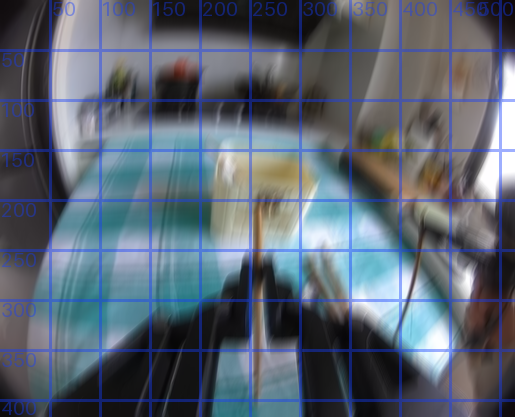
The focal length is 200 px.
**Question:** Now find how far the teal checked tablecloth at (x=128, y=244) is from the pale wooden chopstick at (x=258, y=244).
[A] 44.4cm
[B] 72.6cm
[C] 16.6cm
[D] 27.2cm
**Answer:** D

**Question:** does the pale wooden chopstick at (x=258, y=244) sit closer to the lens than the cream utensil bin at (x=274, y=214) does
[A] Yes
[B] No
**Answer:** A

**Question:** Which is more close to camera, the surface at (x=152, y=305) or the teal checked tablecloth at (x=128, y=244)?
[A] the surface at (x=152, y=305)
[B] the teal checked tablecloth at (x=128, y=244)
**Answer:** A

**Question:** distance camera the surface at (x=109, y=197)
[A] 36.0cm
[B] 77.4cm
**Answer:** A

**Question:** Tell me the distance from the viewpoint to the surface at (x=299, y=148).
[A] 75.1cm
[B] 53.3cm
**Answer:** A

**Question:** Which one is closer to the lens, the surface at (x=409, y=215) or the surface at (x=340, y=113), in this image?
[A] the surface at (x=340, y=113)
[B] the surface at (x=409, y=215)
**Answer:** B

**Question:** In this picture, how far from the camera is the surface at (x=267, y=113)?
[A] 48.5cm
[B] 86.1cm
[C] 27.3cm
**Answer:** B

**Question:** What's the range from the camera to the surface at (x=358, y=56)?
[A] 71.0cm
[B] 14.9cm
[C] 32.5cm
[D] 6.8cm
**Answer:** A

